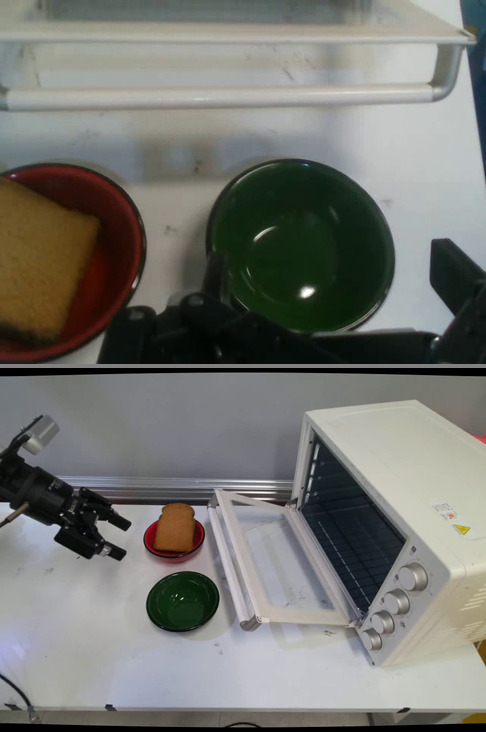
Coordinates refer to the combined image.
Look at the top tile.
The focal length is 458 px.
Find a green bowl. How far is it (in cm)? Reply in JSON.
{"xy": [302, 244], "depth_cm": 42.5}
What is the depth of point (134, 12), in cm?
54.7
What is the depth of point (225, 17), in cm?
56.1
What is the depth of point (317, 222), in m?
0.430
